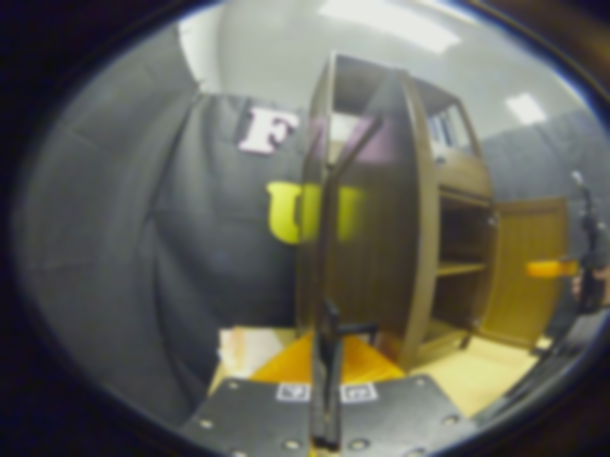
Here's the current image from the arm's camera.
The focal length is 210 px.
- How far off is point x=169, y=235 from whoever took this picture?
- About 31.8 in.
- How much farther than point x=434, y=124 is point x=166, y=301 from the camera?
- 6.1 in farther.
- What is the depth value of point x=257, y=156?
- 36.7 in.
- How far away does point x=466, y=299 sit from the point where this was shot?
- The camera is 20.5 in from point x=466, y=299.
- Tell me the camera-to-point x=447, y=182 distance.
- It's roughly 16.5 in from the lens.
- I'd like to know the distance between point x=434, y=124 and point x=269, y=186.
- Roughly 32.0 in.
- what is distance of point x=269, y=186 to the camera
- The camera is 36.6 in from point x=269, y=186.
